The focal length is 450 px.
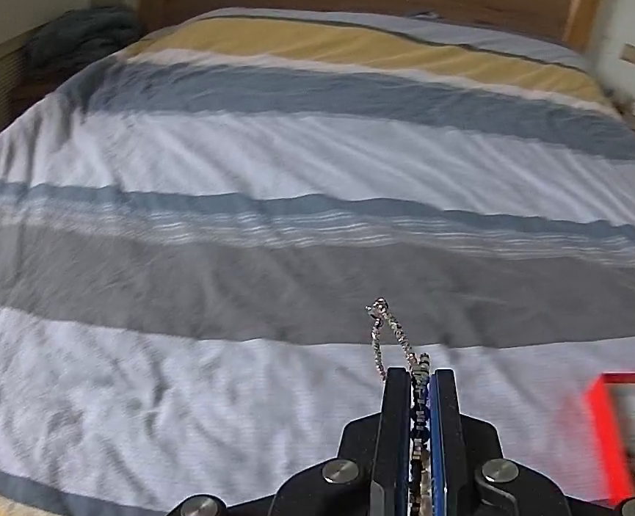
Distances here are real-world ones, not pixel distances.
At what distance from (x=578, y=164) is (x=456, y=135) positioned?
0.275 meters

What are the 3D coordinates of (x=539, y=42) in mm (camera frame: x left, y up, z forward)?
(-775, 812, 1386)

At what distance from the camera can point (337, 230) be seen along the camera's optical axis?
1.896 feet

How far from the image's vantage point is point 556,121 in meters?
1.044

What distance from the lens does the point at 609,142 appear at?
3.234ft

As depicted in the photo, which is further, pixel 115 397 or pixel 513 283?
pixel 513 283

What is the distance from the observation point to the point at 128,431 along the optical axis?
347 millimetres

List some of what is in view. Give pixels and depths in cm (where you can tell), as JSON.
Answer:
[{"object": "red-rimmed tray", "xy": [600, 410], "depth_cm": 34.6}, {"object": "striped bedspread", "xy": [261, 235], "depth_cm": 57.2}, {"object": "thin metal chain", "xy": [391, 333]}]

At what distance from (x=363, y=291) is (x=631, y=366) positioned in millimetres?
315

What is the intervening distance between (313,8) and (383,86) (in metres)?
0.720

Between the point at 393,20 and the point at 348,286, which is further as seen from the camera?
the point at 393,20

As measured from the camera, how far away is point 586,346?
0.427m

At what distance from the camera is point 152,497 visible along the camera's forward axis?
11.94 inches

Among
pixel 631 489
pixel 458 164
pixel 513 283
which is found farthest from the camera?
pixel 458 164

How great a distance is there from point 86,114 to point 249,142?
45.4cm

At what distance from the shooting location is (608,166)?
863 millimetres

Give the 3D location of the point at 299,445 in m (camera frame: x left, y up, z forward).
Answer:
(0.019, -0.150, 0.346)

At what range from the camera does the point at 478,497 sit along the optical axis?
0.066m
